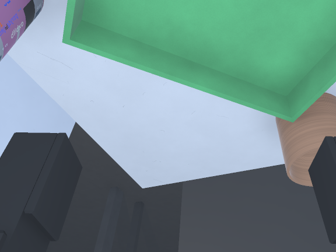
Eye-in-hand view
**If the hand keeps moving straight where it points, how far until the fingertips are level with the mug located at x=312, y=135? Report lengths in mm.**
133

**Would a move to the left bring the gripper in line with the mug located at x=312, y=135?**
no

